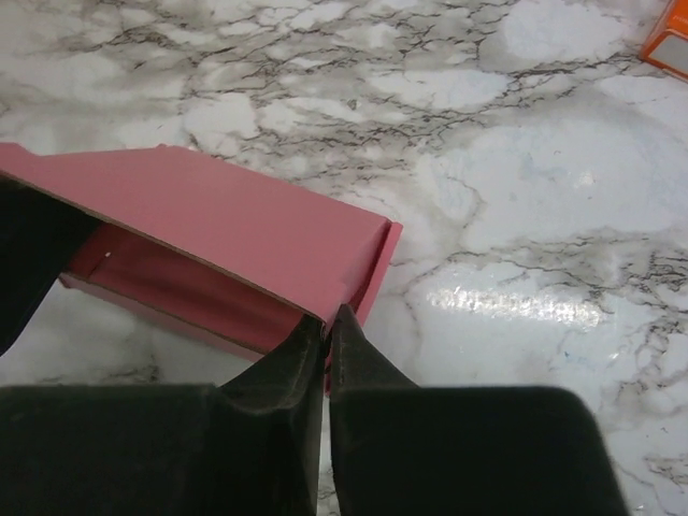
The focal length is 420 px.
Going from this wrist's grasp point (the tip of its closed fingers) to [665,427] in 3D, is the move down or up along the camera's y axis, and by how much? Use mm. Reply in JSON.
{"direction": "down", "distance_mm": 56}

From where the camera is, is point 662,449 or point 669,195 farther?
point 669,195

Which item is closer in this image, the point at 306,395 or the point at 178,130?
the point at 306,395

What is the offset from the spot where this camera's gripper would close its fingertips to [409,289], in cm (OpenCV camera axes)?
(3.7, -0.5, 6.1)

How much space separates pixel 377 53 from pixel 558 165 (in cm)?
11.7

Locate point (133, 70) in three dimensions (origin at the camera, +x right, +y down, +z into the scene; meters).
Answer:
(-0.127, -0.113, 0.250)

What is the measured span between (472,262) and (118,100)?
0.222 meters

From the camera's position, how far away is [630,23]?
23.0 centimetres

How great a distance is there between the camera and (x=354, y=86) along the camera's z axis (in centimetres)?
23.5

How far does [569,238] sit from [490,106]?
3.18 inches

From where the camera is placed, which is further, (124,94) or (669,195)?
(124,94)

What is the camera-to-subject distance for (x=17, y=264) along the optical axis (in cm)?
14.8

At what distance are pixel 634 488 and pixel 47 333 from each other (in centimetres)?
29.5

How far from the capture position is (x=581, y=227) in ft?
0.688

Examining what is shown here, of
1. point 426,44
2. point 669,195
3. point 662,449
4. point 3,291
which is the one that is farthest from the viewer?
point 426,44

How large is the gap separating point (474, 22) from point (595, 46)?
0.219 feet

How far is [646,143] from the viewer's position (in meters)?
0.215

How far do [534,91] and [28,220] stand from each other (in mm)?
240

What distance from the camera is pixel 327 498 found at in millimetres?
70

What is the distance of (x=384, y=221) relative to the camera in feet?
0.668

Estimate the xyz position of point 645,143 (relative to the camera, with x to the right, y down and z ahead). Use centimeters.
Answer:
(15.4, -6.0, 21.5)

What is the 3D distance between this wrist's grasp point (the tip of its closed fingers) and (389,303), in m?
0.067

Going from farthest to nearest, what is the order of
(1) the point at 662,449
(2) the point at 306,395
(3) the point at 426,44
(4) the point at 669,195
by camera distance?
(3) the point at 426,44, (4) the point at 669,195, (1) the point at 662,449, (2) the point at 306,395

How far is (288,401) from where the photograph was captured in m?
0.071

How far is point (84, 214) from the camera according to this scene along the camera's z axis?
16.5 cm

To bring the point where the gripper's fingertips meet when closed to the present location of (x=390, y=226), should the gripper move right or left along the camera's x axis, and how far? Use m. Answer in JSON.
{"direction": "right", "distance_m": 0.028}

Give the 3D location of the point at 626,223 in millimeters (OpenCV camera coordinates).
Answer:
(139, -19, 208)
